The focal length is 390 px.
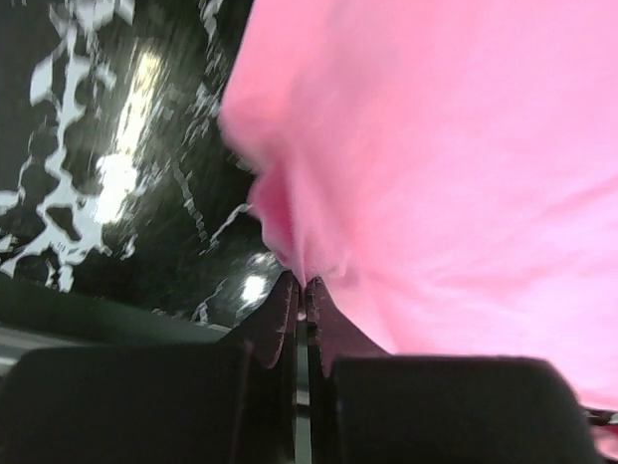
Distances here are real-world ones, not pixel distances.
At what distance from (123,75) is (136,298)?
96 millimetres

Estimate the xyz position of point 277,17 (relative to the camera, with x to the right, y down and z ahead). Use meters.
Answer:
(-0.012, -0.080, 0.145)

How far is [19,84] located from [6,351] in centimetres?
12.2

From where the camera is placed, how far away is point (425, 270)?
192mm

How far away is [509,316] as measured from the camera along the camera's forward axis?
21.8 cm

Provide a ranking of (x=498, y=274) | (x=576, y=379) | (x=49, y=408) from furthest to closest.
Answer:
(x=576, y=379), (x=498, y=274), (x=49, y=408)

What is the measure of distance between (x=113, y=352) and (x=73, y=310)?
0.573 ft

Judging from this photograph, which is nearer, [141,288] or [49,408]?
[49,408]

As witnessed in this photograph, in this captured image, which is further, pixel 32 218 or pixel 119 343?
pixel 119 343

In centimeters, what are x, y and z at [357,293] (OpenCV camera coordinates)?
(2.5, 3.1, 19.6)

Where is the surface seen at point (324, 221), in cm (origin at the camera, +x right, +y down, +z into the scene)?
(0.7, -0.5, 17.0)

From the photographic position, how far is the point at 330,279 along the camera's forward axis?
18.5 cm

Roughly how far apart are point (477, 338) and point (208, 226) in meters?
0.17

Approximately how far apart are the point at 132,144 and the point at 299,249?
8.1 centimetres

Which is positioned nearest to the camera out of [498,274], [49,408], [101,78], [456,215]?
[49,408]

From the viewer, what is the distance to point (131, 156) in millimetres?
158

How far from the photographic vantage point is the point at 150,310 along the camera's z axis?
182 mm

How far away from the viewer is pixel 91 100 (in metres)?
0.15

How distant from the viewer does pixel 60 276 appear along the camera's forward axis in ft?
0.55

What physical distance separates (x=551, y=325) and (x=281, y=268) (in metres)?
0.17

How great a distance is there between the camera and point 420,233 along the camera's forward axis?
18.0 centimetres

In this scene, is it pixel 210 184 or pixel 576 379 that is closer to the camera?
pixel 210 184

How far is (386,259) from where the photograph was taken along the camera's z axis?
0.19 m
